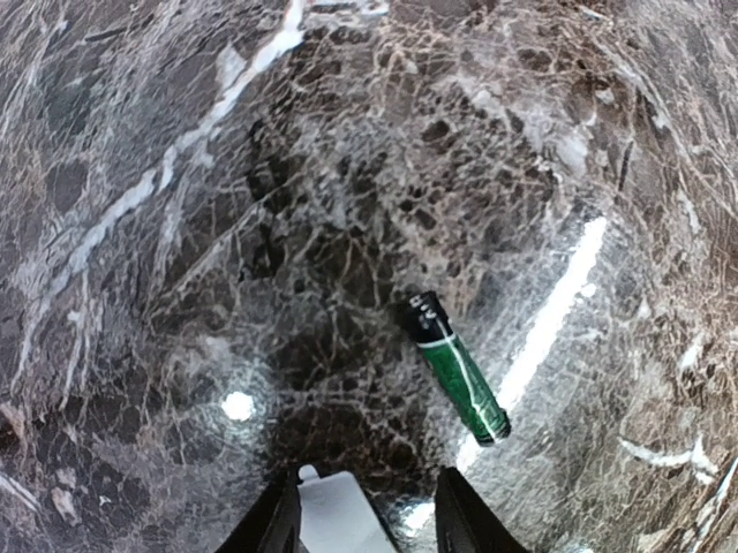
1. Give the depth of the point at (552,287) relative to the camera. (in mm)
I'd say 97 millimeters.
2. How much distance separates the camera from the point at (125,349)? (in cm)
Roughly 9.6 centimeters.
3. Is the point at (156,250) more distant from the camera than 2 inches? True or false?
True
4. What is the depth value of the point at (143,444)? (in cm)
Its depth is about 9.8 centimeters.
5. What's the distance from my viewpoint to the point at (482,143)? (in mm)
94 millimeters, roughly.
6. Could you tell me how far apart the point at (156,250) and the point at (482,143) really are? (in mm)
Straight line: 89 millimeters.
